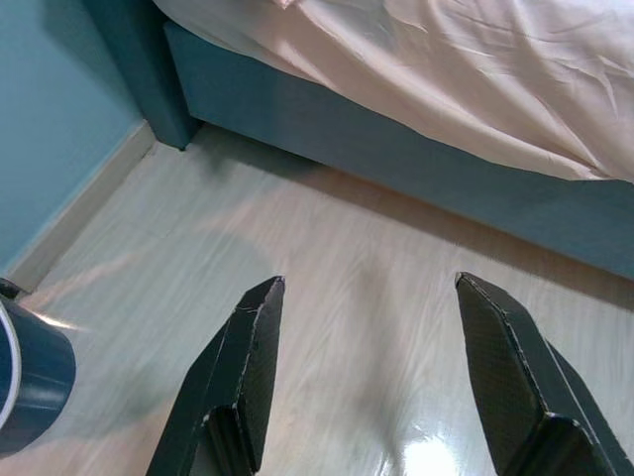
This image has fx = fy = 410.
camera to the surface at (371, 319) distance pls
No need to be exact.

~72 centimeters

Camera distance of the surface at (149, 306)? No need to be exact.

~72 centimeters

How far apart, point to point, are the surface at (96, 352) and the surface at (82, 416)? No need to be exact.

~10 centimeters

